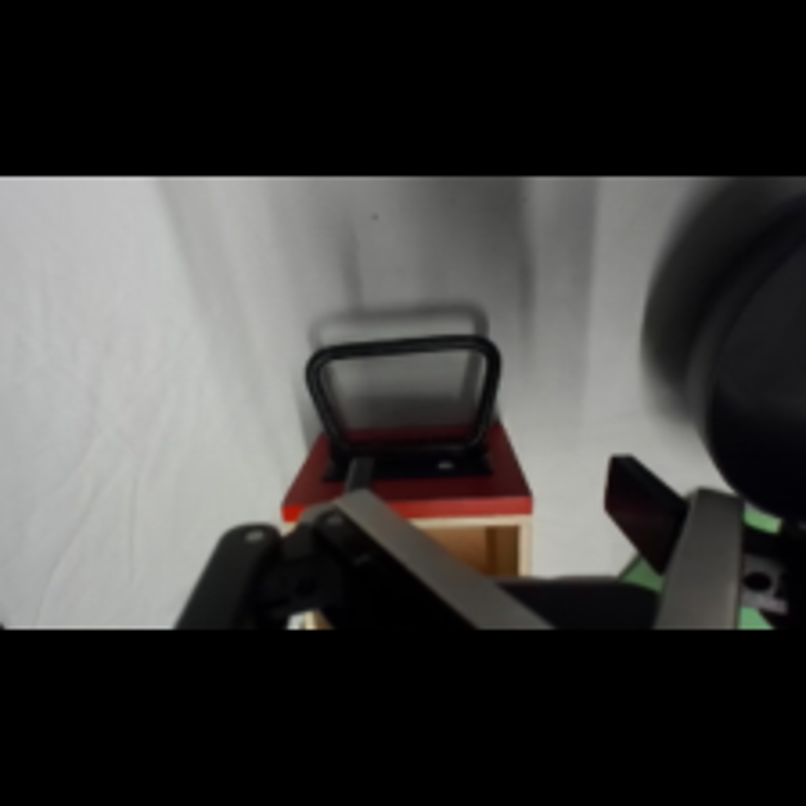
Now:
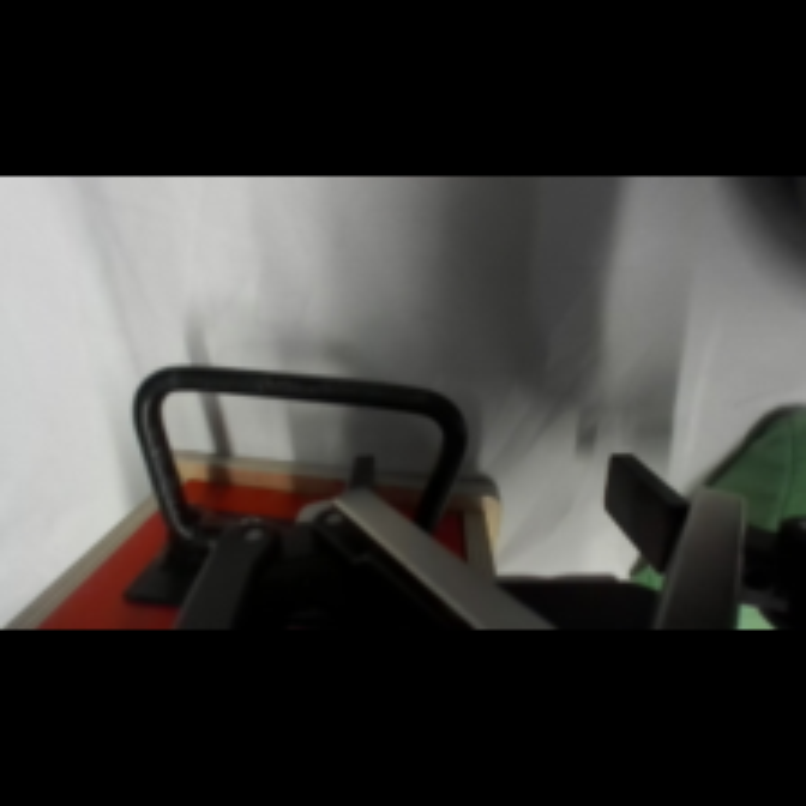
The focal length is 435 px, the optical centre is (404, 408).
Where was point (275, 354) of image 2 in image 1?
hidden
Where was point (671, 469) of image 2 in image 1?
hidden
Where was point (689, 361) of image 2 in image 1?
hidden
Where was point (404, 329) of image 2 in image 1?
hidden
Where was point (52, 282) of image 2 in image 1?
[262, 443]
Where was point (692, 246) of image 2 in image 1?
[635, 413]
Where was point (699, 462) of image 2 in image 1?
hidden
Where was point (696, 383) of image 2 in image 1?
hidden
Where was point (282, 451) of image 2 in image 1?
hidden
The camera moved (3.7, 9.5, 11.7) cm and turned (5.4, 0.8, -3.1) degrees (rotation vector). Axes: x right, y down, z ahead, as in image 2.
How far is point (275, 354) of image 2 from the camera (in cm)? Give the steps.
Same point in image 1: hidden, so can't triangulate
Estimated depth ≈ 17.7 cm
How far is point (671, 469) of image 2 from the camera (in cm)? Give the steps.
Same point in image 1: hidden, so can't triangulate
Estimated depth ≈ 18.8 cm
